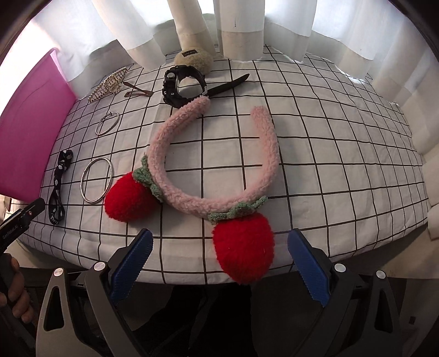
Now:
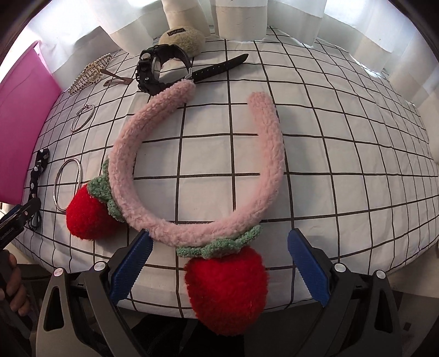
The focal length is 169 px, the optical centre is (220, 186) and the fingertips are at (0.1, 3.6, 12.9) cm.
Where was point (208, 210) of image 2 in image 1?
[226, 191]
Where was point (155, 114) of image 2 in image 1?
[181, 122]
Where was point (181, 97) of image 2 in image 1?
[200, 110]
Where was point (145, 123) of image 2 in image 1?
[173, 129]
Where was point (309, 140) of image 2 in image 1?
[297, 140]
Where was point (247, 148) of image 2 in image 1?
[252, 147]
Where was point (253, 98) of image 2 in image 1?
[254, 111]
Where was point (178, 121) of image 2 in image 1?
[198, 128]
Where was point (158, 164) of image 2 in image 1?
[185, 160]
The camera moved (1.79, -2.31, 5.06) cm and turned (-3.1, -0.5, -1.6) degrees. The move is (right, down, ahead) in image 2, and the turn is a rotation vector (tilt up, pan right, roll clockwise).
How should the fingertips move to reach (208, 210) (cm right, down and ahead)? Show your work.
Same point in image 1: (226, 191)
Lens distortion: small
With the camera's turn undone = (226, 191) rotated by (3.1, 0.5, 1.6) degrees = (227, 182)
Parallax in y = 182 − 210 = -28 px
Pixels from centre = 182 − 186 = -4 px
Depth = (focal length × move down − pixels from centre × move ahead) / parallax = (169 × (-2.31) − (-4) × 5.06) / (-28) = (-390.39 − (-20.24)) / (-28) = -370.15 / (-28) = 13.2 cm
Right of the camera = (x − centre x) × depth / focal length = (208 − 220) × 13.2 / 169 = -0.9 cm
Down from the camera = (y − centre y) × depth / focal length = (210 − 186) × 13.2 / 169 = 1.9 cm
From the fingertips = (right, down, depth) − fingertips = (-0.9, 1.9, 13.2) − (0.1, 3.6, 12.9) = (-1.0, -1.7, 0.3) cm
Is that point where the fingertips would close? maybe
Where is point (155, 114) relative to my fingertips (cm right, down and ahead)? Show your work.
Same point in image 1: (181, 122)
Lens distortion: too large to triangulate
Estimated depth ≈ 14.1 cm
Right of the camera ≈ -6.2 cm
Down from the camera ≈ -6.9 cm
From the fingertips = (right, down, depth) − fingertips = (-6.2, -6.9, 14.1) − (0.1, 3.6, 12.9) = (-6.3, -10.5, 1.2) cm
Is that point where the fingertips would close? no
